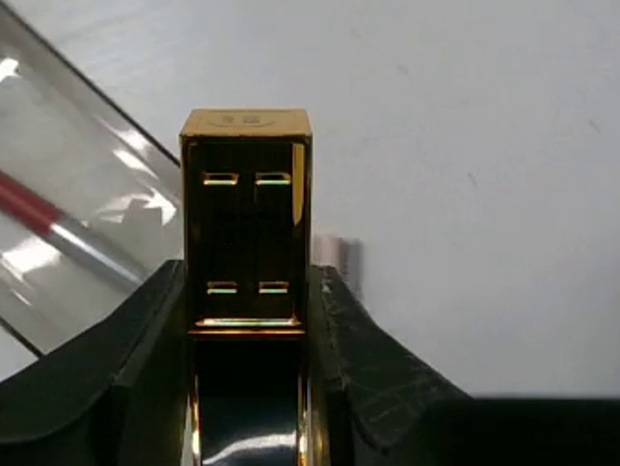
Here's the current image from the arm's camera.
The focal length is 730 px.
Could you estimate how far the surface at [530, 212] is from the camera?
344 millimetres
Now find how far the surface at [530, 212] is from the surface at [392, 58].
97 millimetres
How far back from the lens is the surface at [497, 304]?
338 millimetres
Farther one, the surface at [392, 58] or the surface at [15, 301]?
the surface at [392, 58]
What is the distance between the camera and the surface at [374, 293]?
323 millimetres
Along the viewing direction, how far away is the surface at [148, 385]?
98 millimetres
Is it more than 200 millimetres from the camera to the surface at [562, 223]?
yes
